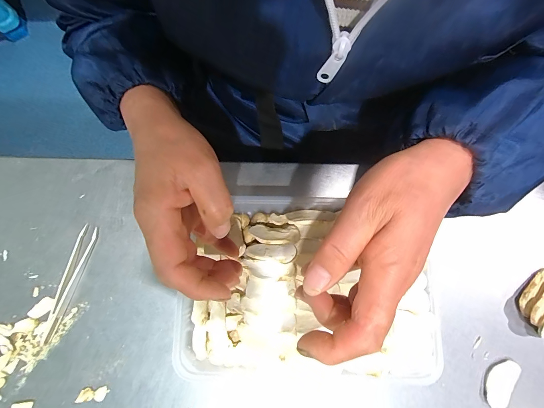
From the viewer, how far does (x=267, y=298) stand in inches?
9.61

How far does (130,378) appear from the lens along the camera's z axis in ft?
0.835

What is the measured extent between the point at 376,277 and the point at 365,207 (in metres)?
0.038

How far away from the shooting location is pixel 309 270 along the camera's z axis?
0.166m

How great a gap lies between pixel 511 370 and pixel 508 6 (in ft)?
0.989

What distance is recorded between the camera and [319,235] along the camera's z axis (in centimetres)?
25.3

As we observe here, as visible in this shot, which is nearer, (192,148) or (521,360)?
(192,148)

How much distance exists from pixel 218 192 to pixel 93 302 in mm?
190

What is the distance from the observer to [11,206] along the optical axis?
0.285 meters

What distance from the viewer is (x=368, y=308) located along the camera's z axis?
0.144m

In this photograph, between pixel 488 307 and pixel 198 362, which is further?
pixel 488 307

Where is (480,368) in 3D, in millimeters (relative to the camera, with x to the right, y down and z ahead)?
(199, 157, 262)

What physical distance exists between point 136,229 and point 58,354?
13.3 cm

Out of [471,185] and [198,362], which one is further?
[198,362]

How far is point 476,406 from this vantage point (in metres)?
0.252

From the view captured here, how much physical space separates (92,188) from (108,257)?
7.7 cm

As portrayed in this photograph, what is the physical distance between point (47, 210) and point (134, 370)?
0.183 metres

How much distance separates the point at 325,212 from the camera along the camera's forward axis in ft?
0.868

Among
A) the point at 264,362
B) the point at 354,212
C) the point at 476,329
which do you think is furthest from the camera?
the point at 476,329

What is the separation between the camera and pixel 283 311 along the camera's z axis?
241mm

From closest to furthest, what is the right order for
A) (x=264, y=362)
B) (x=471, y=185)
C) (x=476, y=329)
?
(x=471, y=185) < (x=264, y=362) < (x=476, y=329)

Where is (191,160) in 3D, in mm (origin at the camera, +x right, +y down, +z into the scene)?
(-53, -29, 180)

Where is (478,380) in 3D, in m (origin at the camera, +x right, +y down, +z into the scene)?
(0.195, 0.166, 0.259)
